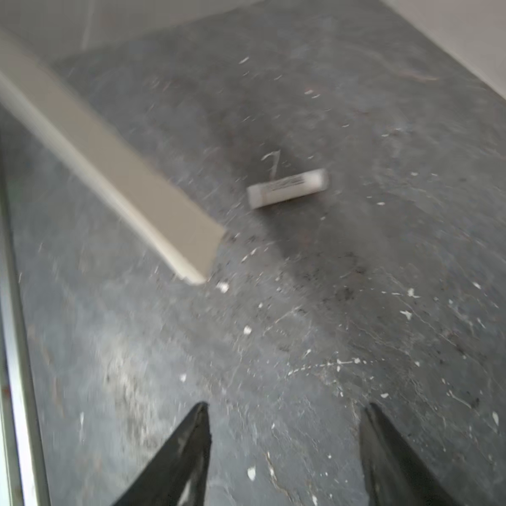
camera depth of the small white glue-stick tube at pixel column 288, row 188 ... 33.8 centimetres.
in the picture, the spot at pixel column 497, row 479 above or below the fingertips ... Below.
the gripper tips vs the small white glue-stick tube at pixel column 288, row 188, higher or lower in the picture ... Lower.
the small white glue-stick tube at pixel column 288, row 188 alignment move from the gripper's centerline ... Right 0.6 centimetres and up 0.0 centimetres.
